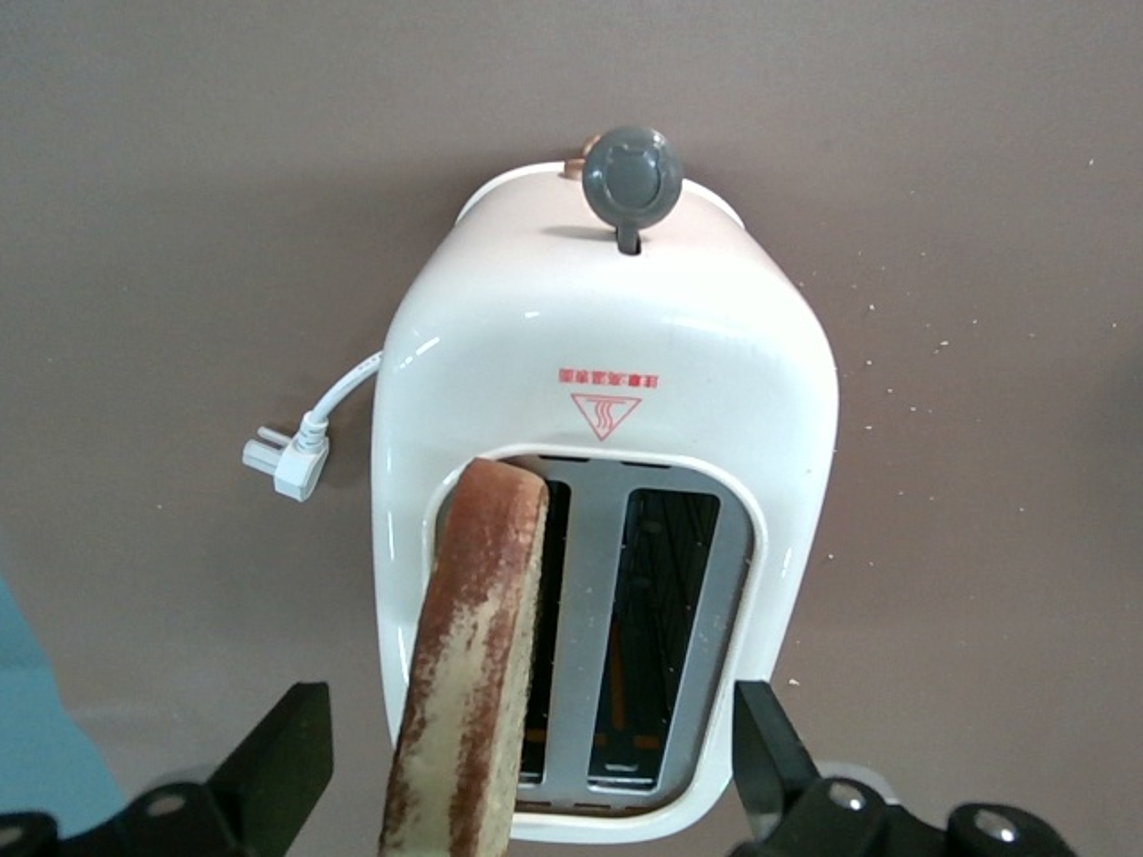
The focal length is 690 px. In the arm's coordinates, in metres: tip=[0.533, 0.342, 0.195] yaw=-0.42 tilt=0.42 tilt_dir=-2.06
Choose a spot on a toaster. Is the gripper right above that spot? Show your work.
Toaster: at (597, 334)
Spot straight below the gripper: (536, 667)
Gap right in the image ≈ 0.016 m
Gap up in the image ≈ 0.075 m
Image right, in the arm's axes = (cos(yaw), sin(yaw)) = (cos(-0.42), sin(-0.42)) = (0.913, -0.408)
Image up, in the arm's axes = (-sin(yaw), cos(yaw)) = (0.408, 0.913)
Move = gap right · image right + gap up · image up = 0.016 · (0.913, -0.408) + 0.075 · (0.408, 0.913) = (0.045, 0.062) m
Goal = tip + move = (0.533, 0.342) + (0.045, 0.062) = (0.578, 0.404) m
Distance to move = √(0.045² + 0.062²) = 0.077 m
Lined up (within 0.02 m)? 0.077 ≥ 0.02, so no
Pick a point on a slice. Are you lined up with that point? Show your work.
Slice: at (450, 798)
Spot straight below the gripper: (536, 667)
Gap right in the image ≈ -0.011 m
Gap up in the image ≈ 0.019 m (as if seen from straight overhead; perspective puts the point's pixel below the landing spot)
Image right, in the arm's axes = (cos(yaw), sin(yaw)) = (cos(-0.42), sin(-0.42)) = (0.913, -0.408)
Image up, in the arm's axes = (-sin(yaw), cos(yaw)) = (0.408, 0.913)
Move = gap right · image right + gap up · image up = -0.011 · (0.913, -0.408) + 0.019 · (0.408, 0.913) = (-0.002, 0.022) m
Goal = tip + move = (0.533, 0.342) + (-0.002, 0.022) = (0.531, 0.364) m
Distance to move = √((-0.002)² + 0.022²) = 0.022 m
Lined up (within 0.02 m)? 0.022 ≥ 0.02, so no
